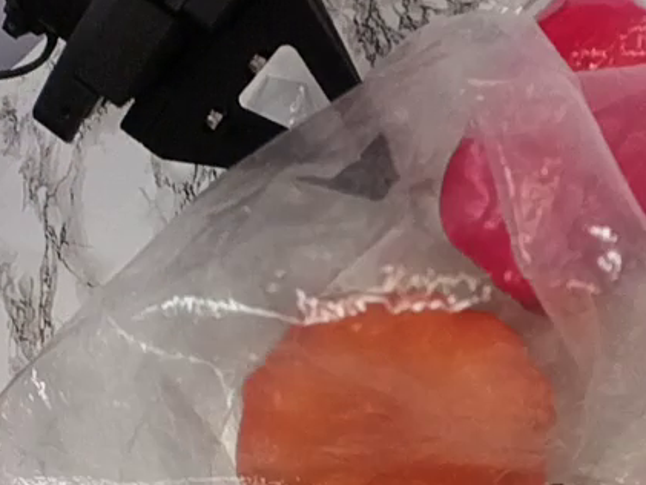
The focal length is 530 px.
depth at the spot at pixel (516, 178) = 4.7 in.
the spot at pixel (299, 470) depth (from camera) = 4.6 in.
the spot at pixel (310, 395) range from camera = 4.8 in.
